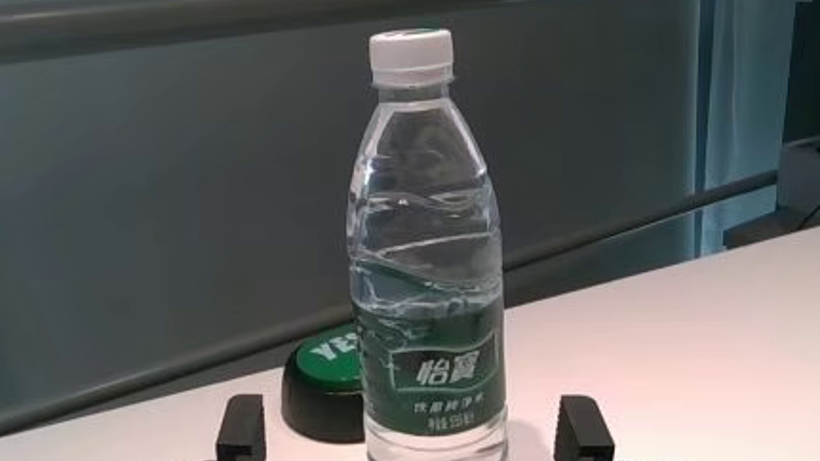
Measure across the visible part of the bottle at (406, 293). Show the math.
Real size ≈ 6.1 cm
Opposite edges: (351, 296), (503, 288)
Size in the image = √((503 − 351)² + (296 − 288)²) = 152 px
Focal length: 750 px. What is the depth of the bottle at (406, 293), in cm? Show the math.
Depth = focal length × real size / size in the image = 750 × 6.1 / 152 = 30.1 cm
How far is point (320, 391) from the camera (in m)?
0.418
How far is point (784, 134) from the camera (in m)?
1.303
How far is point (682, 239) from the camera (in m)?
1.496
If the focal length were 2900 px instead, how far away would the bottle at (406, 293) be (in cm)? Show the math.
Depth = focal length × real size / size in the image = 2900 × 6.1 / 152 = 116.4 cm
